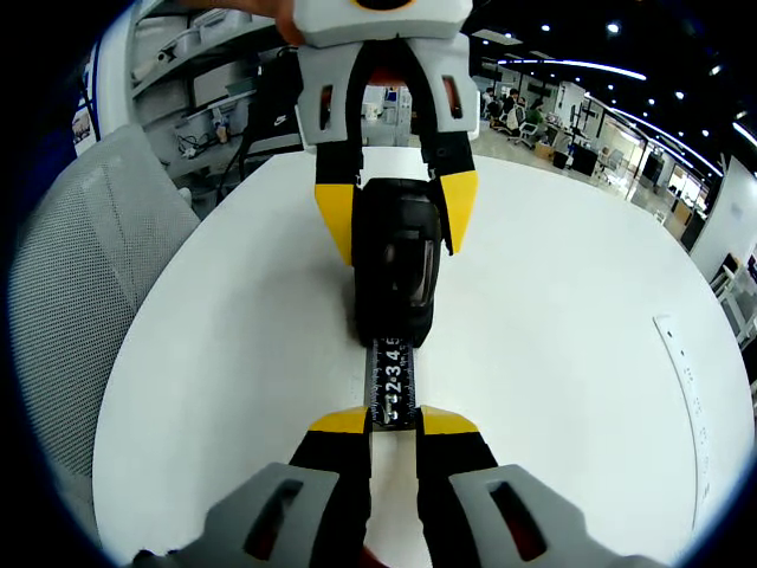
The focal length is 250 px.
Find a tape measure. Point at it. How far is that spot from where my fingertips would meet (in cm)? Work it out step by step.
Where the fingertips would meet: at (395, 405), depth ≈ 12.5 cm
Tape measure: at (390, 378), depth ≈ 12.5 cm
Forward = object depth - fingertip depth = 12.5 - 12.5 = 0.0 cm
Right of the fingertips ≈ -0.3 cm
Down from the fingertips ≈ -1.6 cm
Distance = √(forward² + right² + down²) = √(0.0² + (-0.3)² + (-1.6)²) = 1.6 cm
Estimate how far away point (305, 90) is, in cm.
9.7
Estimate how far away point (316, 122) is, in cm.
10.5
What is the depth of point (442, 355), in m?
0.155
